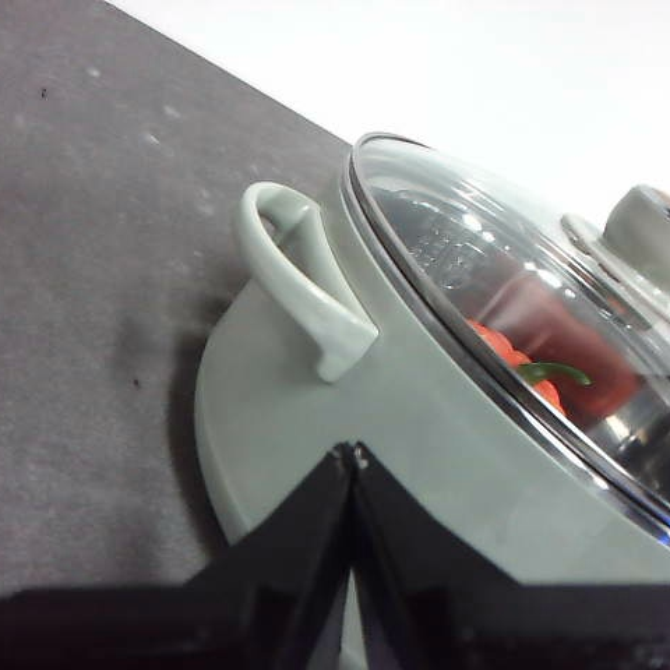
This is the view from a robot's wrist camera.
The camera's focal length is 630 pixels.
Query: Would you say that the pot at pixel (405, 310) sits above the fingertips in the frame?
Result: Yes.
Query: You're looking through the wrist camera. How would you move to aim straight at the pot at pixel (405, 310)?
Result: Slide 1.7 cm right and 1.3 cm up.
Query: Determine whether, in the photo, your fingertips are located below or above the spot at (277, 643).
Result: In the photo, the fingertips are above the spot at (277, 643).
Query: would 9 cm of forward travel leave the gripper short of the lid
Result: Yes.
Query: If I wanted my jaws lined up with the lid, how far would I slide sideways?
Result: My estimate is 12.4 cm right.
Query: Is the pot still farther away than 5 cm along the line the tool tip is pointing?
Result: Yes.
